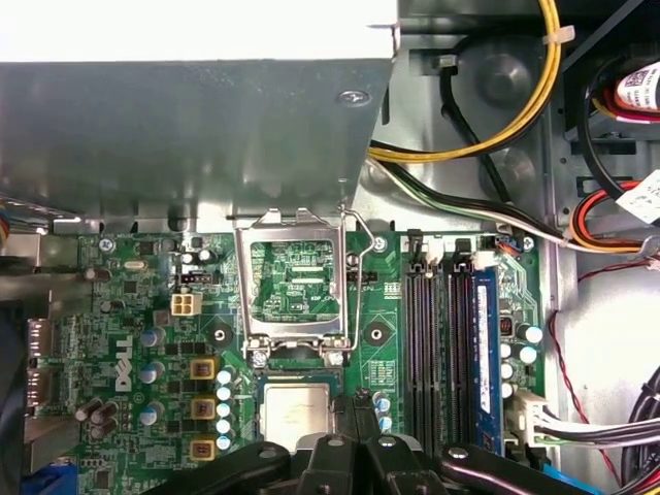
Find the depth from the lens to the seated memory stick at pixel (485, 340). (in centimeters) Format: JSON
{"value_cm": 17.4}
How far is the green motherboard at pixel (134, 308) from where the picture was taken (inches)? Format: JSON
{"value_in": 7.8}
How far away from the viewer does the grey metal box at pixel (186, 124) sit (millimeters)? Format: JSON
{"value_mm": 85}
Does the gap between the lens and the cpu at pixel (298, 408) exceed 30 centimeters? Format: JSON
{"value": false}
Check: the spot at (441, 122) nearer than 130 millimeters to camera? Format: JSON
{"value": false}
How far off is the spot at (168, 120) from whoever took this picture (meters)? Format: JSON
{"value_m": 0.083}
